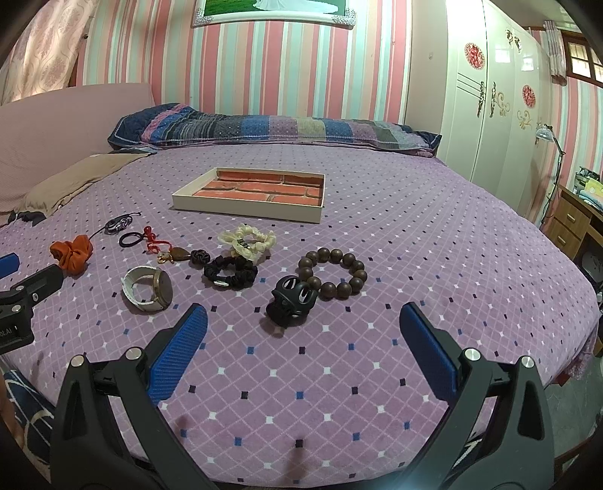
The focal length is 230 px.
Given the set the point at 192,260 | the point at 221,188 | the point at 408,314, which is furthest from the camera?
the point at 221,188

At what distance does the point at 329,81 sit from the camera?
5.231ft

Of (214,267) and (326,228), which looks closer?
(214,267)

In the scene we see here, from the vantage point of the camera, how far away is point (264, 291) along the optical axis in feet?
0.937

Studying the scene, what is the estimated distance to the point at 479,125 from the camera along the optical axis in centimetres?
119.9

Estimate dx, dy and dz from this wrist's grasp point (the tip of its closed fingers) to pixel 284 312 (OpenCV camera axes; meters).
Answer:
(-0.018, 0.040, 0.109)

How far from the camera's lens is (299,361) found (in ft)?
0.706

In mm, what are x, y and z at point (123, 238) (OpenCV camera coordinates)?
(-341, -4, 351)

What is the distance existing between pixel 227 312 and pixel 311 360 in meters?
0.111

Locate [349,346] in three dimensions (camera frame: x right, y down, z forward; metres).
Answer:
(0.052, 0.116, 0.230)

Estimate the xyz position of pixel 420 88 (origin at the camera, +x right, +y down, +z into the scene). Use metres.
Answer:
(0.967, -1.227, 1.414)

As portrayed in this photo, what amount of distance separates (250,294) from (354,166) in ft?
2.410

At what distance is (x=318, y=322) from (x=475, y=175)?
1890 millimetres

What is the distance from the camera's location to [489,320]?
0.243 m

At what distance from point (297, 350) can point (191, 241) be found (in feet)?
0.839

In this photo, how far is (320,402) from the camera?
18.1 centimetres

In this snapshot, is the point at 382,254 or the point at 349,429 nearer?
the point at 349,429

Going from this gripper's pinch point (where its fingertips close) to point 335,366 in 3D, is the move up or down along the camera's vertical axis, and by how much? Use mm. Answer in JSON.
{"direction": "down", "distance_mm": 93}

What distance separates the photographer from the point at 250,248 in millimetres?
319

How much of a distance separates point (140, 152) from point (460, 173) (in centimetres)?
216.0

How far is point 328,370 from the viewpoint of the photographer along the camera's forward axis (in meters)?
0.208

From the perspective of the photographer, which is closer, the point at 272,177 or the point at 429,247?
the point at 429,247

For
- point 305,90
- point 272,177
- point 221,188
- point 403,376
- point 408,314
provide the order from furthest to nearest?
point 305,90 → point 272,177 → point 221,188 → point 403,376 → point 408,314

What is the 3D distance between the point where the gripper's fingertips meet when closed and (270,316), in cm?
13.6

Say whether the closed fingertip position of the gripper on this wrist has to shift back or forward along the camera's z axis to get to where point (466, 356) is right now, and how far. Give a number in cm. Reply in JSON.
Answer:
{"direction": "back", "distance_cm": 6.9}

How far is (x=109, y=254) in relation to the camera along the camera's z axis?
1.017 ft

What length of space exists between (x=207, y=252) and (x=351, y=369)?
26.6cm
